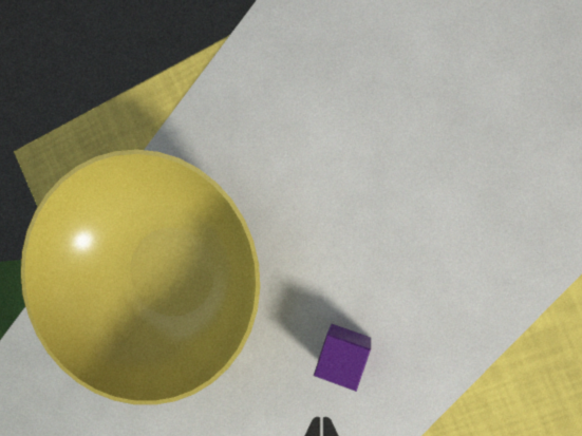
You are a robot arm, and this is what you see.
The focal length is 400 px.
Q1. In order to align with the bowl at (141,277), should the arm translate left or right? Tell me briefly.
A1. Left, that's it.

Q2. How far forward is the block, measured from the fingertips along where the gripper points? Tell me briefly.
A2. 0.132 metres more.

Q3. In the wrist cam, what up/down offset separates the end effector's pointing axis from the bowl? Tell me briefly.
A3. Target offset 0.035 metres up.

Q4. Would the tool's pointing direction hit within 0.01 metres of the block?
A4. no

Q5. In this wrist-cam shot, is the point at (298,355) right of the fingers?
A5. no

